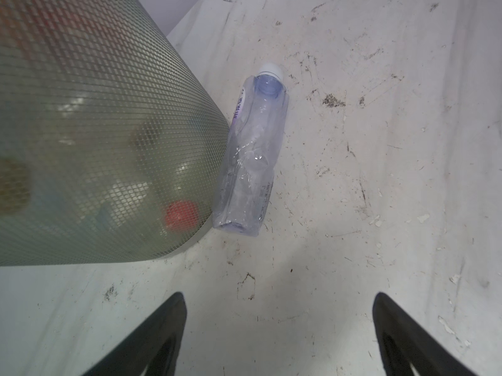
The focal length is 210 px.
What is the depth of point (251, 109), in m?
0.223
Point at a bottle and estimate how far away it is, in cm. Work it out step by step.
Position in the image: (245, 179)
Edge pixels: (234, 232), (271, 63)
Span in the image = sqrt((271 - 234)^2 + (232 - 63)^2) = 173 px
Physical span ≈ 18.2 cm
Distance from the camera = focal length * physical span / span in the image = 210 * 18.2 / 173 = 22.1 cm
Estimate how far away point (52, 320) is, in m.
0.286
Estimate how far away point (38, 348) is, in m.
0.280
